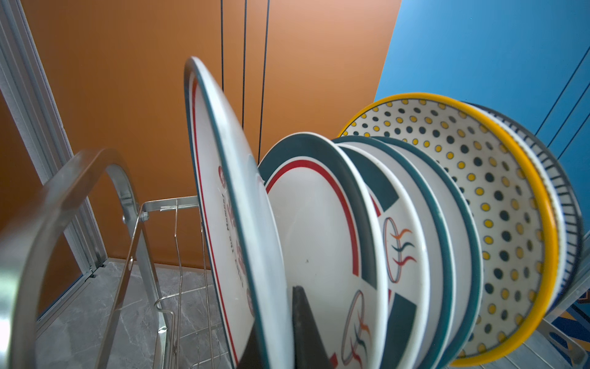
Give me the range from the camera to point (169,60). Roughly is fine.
About 14 in

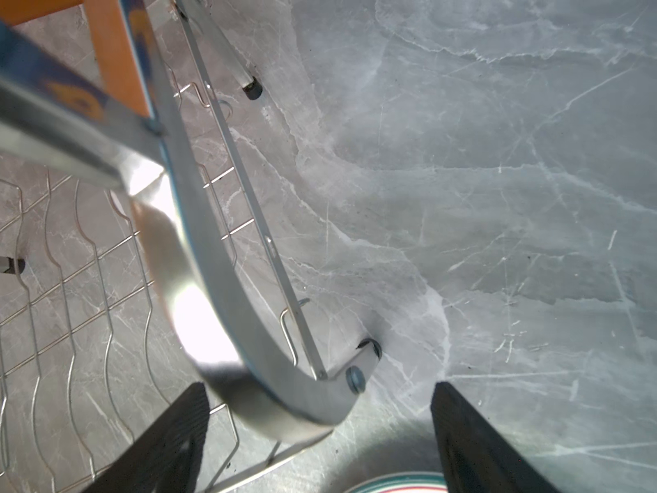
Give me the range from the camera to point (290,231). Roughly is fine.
About 9 in

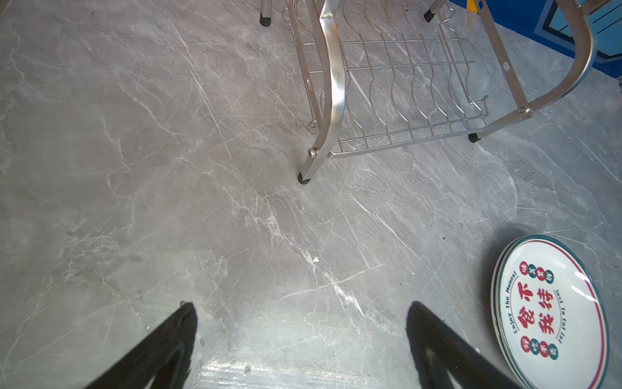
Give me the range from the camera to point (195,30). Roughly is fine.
About 12 in

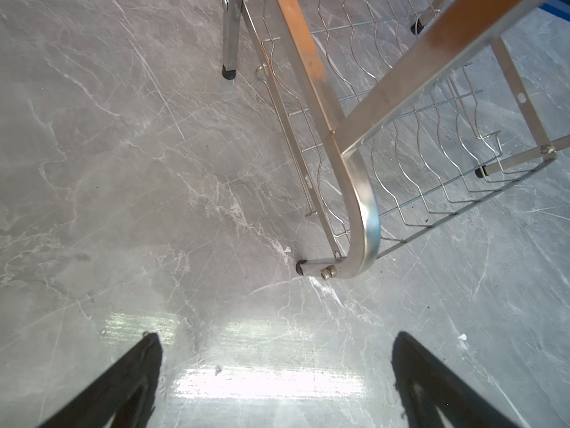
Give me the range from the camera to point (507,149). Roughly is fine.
About 15 in

